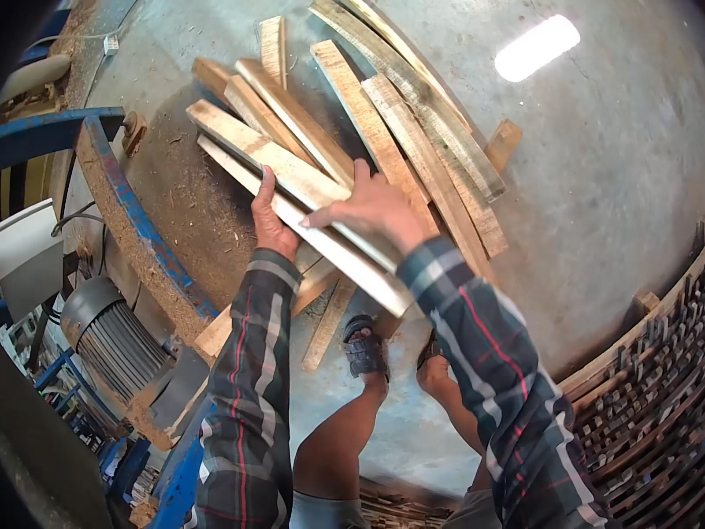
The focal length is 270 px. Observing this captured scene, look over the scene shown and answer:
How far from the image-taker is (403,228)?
27.4cm

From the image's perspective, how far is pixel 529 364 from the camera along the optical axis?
7.59 inches

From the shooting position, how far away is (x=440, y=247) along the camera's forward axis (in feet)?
0.85

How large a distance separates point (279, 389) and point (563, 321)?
2.419 feet

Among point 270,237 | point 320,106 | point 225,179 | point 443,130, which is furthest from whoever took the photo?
point 225,179

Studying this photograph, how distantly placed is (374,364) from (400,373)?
13.8 cm

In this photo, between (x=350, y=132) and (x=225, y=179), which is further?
(x=225, y=179)

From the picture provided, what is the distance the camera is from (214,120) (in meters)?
0.42

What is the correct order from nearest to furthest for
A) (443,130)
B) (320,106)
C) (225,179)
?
(443,130)
(320,106)
(225,179)

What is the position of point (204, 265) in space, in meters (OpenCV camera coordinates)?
(-0.414, -0.001, 0.680)

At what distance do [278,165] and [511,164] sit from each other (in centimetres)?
45.7

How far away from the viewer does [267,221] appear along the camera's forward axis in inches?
14.63

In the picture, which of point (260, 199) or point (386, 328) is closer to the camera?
point (260, 199)

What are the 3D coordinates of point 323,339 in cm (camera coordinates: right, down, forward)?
(-7.8, 19.5, 69.2)

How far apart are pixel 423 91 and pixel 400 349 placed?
2.050 feet

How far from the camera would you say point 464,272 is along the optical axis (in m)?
0.27

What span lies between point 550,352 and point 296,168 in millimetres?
821

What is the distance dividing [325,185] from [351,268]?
4.69 inches

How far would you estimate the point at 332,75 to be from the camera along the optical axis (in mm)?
411

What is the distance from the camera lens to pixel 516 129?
42.2cm

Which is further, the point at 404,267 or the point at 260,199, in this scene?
the point at 260,199

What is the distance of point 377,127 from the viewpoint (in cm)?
43.9

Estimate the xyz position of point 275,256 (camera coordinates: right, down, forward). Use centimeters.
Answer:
(-10.6, -1.1, 36.4)
